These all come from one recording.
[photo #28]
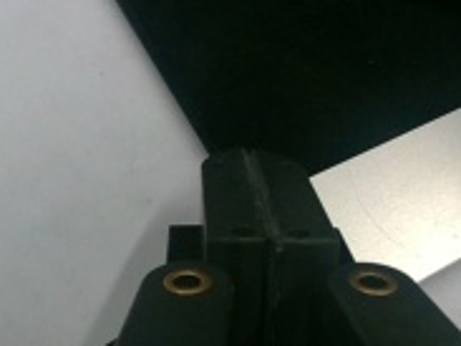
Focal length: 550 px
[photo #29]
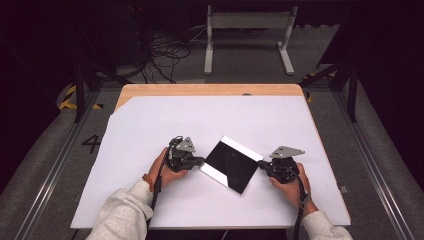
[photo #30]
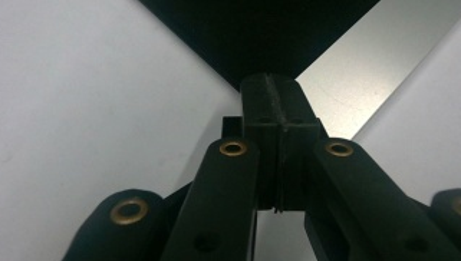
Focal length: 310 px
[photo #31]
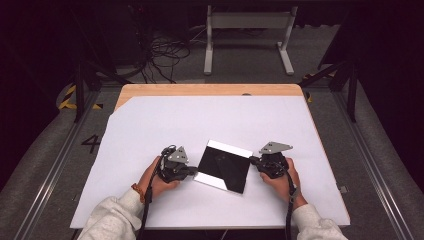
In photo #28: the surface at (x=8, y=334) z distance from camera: 9.7 cm
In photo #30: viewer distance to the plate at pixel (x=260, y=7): 12.2 cm
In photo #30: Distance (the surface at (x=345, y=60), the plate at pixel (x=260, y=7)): 4.0 cm
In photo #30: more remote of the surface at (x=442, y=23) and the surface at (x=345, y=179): the surface at (x=442, y=23)
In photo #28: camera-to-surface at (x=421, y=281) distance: 11.2 cm
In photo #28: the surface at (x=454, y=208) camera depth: 12.1 cm
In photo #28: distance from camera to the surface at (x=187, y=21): 13.6 cm
